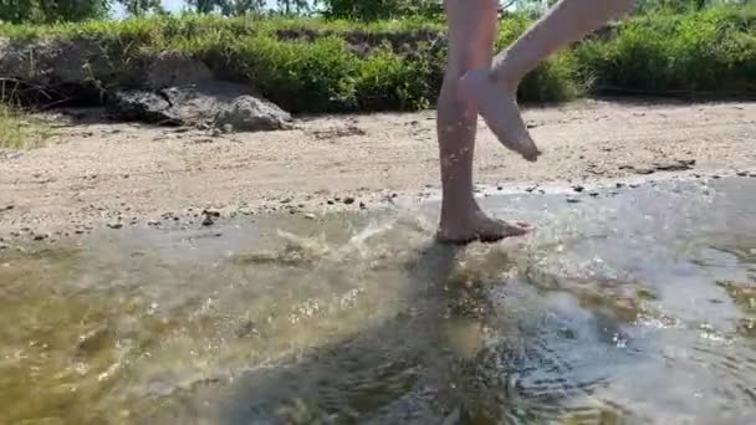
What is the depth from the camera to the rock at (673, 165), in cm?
443.4
